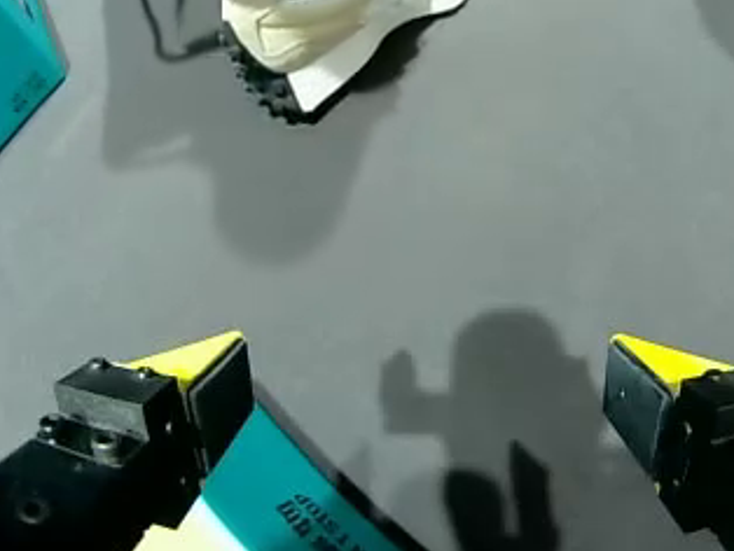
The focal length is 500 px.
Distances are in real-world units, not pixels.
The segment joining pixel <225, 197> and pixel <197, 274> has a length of 0.063 m.
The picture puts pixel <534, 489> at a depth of 0.283 m.
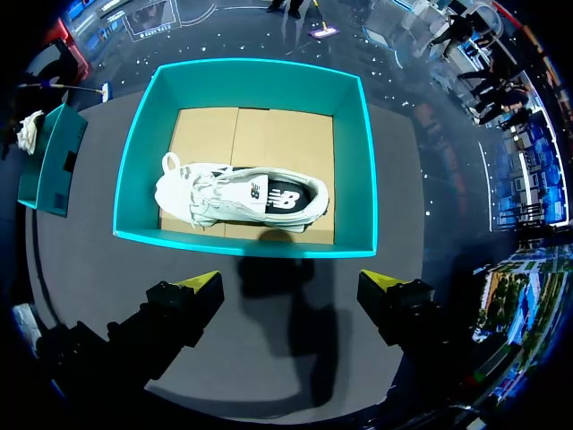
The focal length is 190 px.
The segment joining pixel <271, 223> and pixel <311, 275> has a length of 0.150 m.
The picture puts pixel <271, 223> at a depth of 0.277 m.
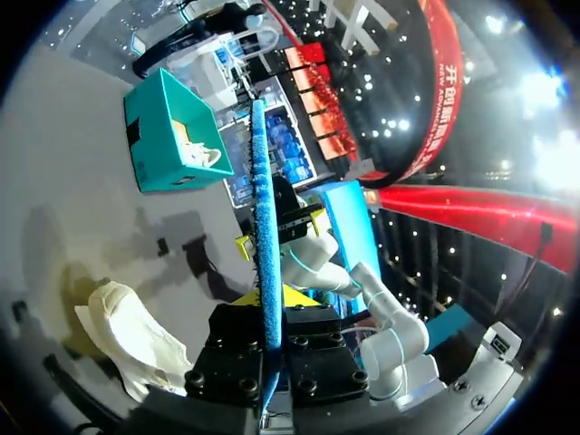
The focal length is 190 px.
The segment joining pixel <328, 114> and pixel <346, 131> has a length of 0.904 m.
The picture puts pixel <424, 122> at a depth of 3.460 m.
